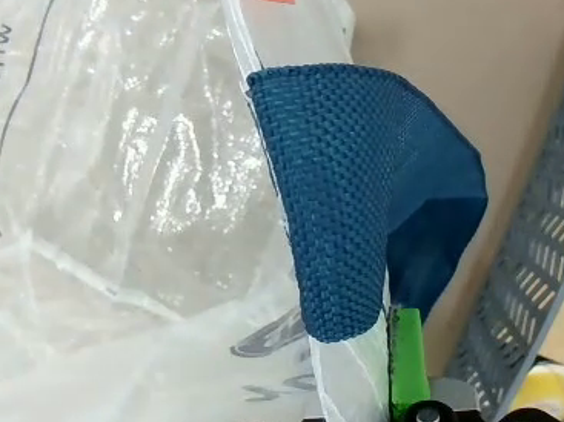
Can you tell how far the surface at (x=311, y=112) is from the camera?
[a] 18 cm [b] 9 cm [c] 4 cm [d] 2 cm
[b]
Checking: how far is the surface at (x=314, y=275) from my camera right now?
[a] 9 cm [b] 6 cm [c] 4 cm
[a]
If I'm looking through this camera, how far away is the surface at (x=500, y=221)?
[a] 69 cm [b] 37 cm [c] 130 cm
[b]
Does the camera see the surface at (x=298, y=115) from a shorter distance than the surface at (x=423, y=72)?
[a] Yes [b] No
[a]
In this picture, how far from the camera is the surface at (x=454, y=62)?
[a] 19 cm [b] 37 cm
[b]
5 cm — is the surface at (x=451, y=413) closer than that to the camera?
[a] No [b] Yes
[a]
